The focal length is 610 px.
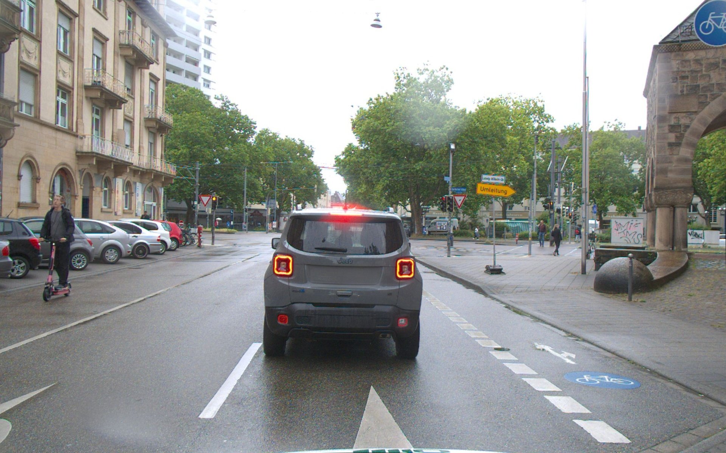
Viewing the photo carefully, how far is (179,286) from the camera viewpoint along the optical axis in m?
14.6

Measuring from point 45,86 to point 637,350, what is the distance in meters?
29.4

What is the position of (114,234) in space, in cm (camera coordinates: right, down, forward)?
(-907, 41, 2176)

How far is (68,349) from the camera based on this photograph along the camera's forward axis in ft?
24.0

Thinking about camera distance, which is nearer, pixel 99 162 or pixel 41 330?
pixel 41 330

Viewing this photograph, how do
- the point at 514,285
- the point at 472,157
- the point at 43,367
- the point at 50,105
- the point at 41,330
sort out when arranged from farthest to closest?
the point at 472,157, the point at 50,105, the point at 514,285, the point at 41,330, the point at 43,367

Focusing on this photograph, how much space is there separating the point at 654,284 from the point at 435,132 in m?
59.3

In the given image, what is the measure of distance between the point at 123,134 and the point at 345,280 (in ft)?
117

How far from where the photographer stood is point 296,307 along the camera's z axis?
639 cm

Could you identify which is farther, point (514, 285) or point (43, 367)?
point (514, 285)

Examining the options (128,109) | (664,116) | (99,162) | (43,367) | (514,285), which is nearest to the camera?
(43,367)

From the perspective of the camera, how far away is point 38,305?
1145cm

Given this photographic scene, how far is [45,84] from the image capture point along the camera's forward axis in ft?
95.0

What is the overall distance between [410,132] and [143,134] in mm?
37445

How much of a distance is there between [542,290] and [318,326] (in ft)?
30.1

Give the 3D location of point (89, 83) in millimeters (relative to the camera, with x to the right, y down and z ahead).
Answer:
(-15382, -7303, 33528)

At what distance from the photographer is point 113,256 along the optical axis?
71.2ft

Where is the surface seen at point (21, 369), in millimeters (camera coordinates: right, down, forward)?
(-3576, 1443, 6290)

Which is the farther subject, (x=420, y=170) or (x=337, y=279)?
(x=420, y=170)

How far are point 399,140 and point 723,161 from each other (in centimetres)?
3604

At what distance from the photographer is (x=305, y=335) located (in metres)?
6.36

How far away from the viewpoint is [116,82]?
37.7 metres

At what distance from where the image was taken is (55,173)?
98.0 feet
